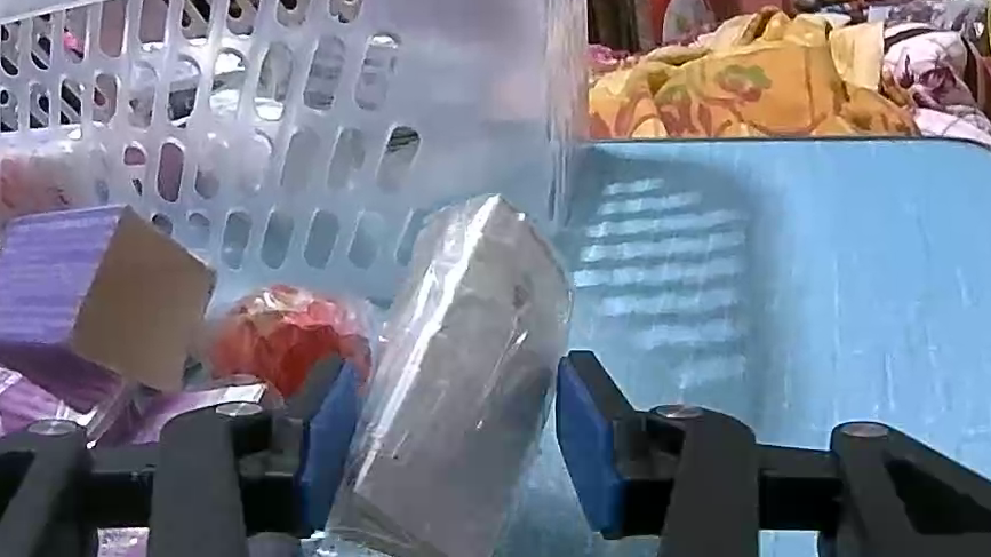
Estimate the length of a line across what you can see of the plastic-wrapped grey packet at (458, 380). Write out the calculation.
Actual size ~ 2.7 cm
Opposite edges: (379, 354), (543, 408)
Size in the image = sqrt((543 - 379)**2 + (408 - 354)**2) = 173 px
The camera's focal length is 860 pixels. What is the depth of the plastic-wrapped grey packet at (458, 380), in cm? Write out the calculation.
Distance = focal length * actual size / size in the image = 860 * 2.7 / 173 = 13.4 cm
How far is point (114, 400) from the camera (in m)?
0.175
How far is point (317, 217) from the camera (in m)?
0.260
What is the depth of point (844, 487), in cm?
7.8
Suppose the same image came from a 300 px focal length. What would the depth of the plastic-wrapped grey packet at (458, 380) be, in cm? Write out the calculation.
Distance = focal length * actual size / size in the image = 300 * 2.7 / 173 = 4.7 cm
